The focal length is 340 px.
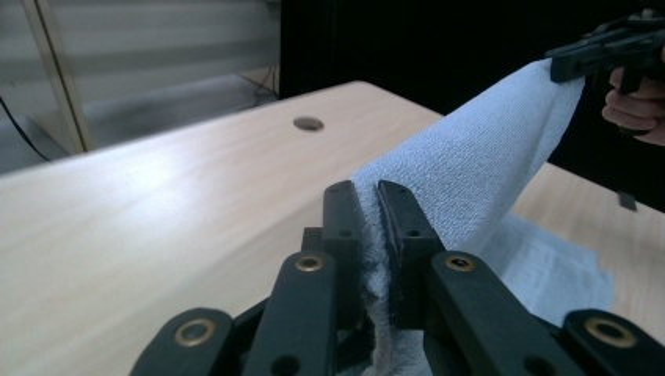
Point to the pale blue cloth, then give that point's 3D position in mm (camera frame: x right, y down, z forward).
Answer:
[471, 168], at (68, -10, 167)

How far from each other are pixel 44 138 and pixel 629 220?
170.6 cm

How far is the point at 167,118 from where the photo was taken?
165.6 cm

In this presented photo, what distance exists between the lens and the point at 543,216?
17.22 inches

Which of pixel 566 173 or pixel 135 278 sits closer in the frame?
pixel 135 278

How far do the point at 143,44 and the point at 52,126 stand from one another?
1.475 feet

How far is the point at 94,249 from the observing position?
0.957 ft

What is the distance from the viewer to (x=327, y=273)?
6.9cm

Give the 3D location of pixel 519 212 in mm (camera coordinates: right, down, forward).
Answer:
(241, 31, 436)

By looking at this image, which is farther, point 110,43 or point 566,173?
point 110,43

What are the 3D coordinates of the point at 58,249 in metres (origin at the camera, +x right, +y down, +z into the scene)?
(-0.232, 0.052, 0.286)

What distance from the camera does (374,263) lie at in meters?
0.093

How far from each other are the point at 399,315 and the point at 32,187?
1.336 ft

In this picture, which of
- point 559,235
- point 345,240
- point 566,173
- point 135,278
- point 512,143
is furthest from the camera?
point 566,173

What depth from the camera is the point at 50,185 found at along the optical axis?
13.51 inches

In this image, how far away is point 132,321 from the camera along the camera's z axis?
0.817ft

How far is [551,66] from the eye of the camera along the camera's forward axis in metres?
0.299

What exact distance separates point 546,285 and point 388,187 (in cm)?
32.1
